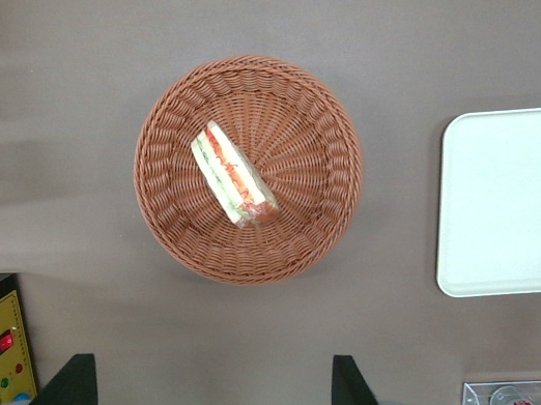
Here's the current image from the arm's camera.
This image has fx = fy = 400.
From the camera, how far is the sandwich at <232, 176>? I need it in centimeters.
47.2 cm.

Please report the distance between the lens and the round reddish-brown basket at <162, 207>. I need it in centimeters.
About 54.8 cm.

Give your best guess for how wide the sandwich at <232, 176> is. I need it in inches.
My estimate is 2.2 in.

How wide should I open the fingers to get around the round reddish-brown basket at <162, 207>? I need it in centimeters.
29.2 cm

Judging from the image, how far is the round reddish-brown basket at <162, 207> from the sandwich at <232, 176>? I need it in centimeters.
roughly 12.9 cm

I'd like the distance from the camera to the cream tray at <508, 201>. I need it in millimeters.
Approximately 567 mm.

